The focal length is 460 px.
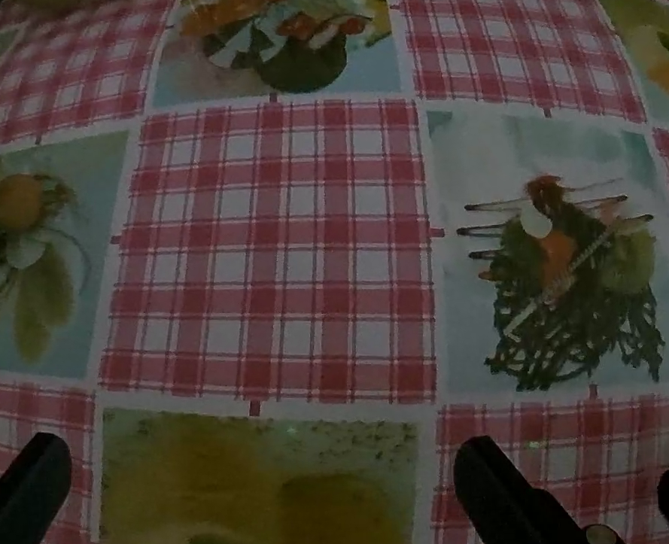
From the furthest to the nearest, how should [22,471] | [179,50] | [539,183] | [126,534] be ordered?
[179,50], [539,183], [126,534], [22,471]

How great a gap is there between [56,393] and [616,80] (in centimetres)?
29.9

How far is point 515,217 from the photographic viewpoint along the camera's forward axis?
17.2 centimetres

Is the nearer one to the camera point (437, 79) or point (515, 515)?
point (515, 515)

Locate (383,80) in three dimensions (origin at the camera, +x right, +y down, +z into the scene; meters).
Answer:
(0.024, -0.085, 0.194)

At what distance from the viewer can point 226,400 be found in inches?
6.02

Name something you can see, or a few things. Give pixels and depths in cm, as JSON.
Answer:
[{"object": "worktop", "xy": [274, 253], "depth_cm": 17.0}]

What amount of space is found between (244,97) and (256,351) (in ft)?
0.371

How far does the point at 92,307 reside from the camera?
0.166m

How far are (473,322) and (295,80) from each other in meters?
0.128

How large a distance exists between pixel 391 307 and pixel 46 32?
272 millimetres

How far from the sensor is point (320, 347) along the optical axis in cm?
15.8

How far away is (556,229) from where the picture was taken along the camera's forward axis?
0.169 meters

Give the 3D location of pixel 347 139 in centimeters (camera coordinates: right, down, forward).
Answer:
(0.6, -5.4, 18.5)

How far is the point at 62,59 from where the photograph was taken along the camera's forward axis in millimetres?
215

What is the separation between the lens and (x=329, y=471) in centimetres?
14.4

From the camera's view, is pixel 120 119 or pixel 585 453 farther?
pixel 120 119

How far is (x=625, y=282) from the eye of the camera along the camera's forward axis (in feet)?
0.528
